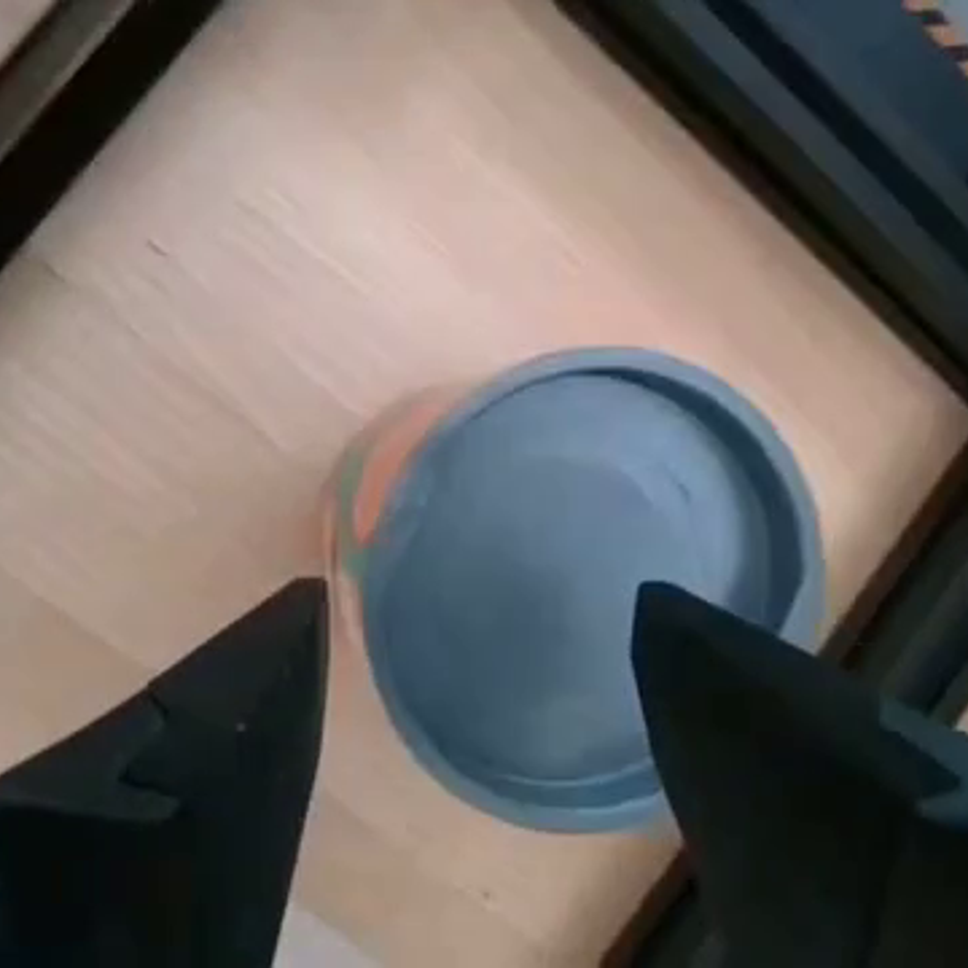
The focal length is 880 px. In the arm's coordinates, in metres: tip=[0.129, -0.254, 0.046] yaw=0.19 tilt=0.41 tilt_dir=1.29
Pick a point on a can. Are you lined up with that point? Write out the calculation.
Can: at (592, 571)
Going straight down, the gripper lands at: (476, 630)
Error right in the image ≈ 0.016 m
Error up in the image ≈ 0.007 m
Image right, in the arm's axes = (cos(yaw), sin(yaw)) = (cos(0.19), sin(0.19)) = (0.982, 0.189)
Image up, in the arm's axes = (-sin(yaw), cos(yaw)) = (-0.189, 0.982)
Move = error right × image right + error up × image up = 0.016 × (0.982, 0.189) + 0.007 × (-0.189, 0.982) = (0.014, 0.010) m
New position = tip + move = (0.129, -0.254) + (0.014, 0.010) = (0.143, -0.244) m
Length of the move = √(0.014² + 0.010²) = 0.017 m
Lined up (within 0.02 m)? 0.017 < 0.02, so yes
